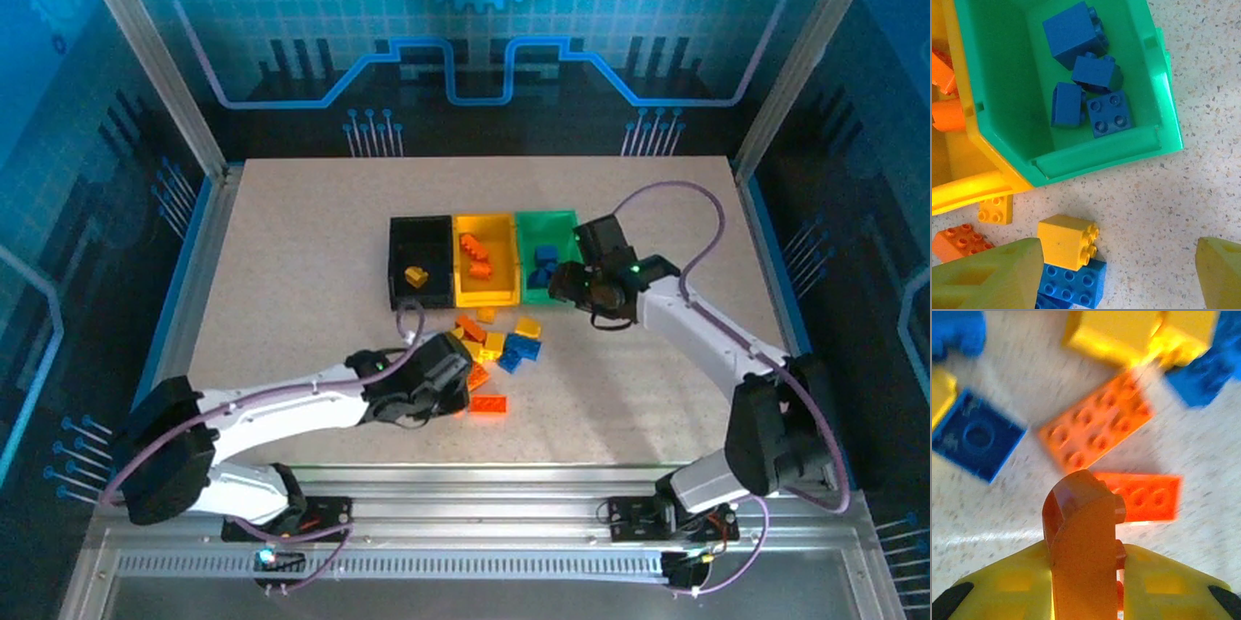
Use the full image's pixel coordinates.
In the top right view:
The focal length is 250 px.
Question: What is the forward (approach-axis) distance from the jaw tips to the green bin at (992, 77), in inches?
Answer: Roughly 4.2 inches.

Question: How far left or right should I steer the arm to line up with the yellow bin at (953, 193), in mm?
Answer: Something like 139 millimetres to the left.

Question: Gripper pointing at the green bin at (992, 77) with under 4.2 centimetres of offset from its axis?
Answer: No

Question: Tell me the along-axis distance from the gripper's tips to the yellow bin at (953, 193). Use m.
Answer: 0.108 metres along the approach axis.

